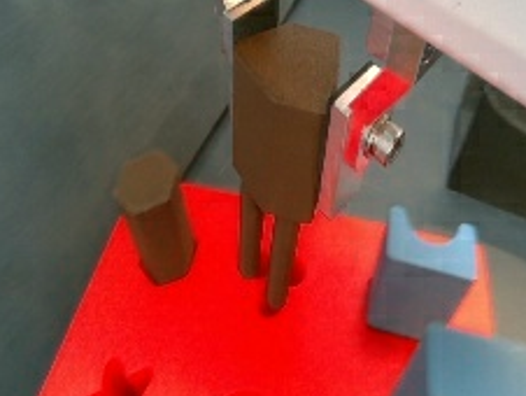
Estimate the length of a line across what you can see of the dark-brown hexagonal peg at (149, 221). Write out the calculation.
Real size: about 2.9 cm
Opposite edges: (130, 229), (184, 207)
Apparent size = sqrt((184 - 130)^2 + (229 - 207)^2) = 58 px
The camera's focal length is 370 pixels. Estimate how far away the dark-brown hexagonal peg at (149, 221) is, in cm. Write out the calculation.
Depth = focal length * real size / apparent size = 370 * 2.9 / 58 = 18.5 cm
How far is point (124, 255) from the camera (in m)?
0.227
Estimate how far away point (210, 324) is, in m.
0.203
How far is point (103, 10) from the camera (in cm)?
28.4
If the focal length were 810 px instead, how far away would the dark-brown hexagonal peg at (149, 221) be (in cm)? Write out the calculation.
Depth = focal length * real size / apparent size = 810 * 2.9 / 58 = 40.5 cm
